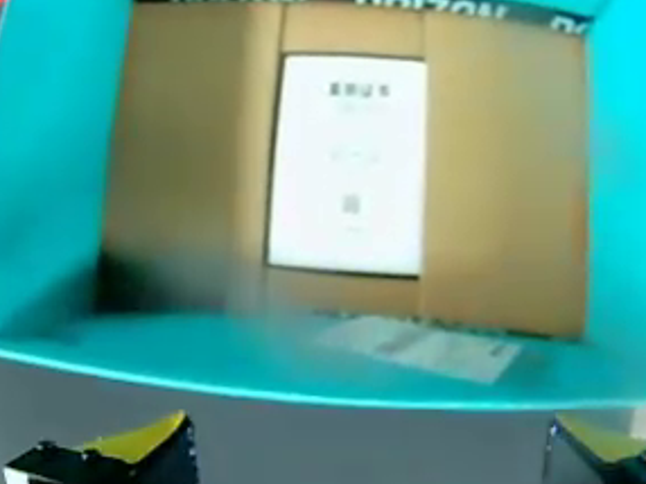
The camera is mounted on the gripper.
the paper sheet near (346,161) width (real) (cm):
11.1
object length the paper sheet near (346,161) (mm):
163
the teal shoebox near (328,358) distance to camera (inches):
9.6
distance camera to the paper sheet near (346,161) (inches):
13.6
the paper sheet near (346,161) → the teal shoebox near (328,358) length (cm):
15.9
